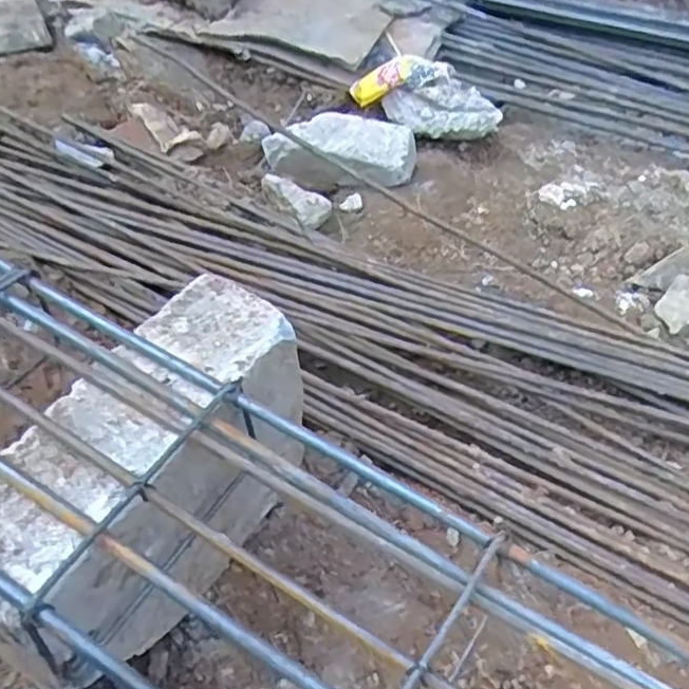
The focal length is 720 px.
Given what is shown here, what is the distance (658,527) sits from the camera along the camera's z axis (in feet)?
2.133

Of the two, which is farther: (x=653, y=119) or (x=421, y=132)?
(x=653, y=119)

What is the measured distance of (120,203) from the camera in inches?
34.89

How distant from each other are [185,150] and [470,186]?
407 mm

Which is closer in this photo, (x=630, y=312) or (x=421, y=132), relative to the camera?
(x=630, y=312)

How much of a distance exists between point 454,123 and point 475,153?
2.57 inches

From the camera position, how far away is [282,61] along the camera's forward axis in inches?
46.41

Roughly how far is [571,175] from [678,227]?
179 millimetres

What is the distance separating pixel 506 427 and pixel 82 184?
1.922 feet

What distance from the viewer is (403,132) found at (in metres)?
1.022

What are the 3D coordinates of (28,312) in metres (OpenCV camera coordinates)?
(-0.230, -0.023, 0.537)

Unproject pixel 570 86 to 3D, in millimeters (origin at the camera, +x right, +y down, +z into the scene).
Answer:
(384, -438, 1234)

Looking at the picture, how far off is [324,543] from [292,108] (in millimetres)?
743

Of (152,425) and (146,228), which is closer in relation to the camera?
(152,425)

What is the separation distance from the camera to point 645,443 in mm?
730

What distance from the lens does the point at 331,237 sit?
3.011 ft

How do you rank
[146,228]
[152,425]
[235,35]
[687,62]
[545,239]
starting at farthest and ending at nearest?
[687,62], [235,35], [545,239], [146,228], [152,425]

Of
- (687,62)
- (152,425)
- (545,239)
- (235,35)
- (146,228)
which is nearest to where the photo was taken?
(152,425)

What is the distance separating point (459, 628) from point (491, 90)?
87.3 centimetres

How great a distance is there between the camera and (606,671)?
0.381 m

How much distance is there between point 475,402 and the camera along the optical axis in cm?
73.2

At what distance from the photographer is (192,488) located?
50.8cm

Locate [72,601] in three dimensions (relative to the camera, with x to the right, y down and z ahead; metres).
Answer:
(-0.162, 0.153, 0.429)
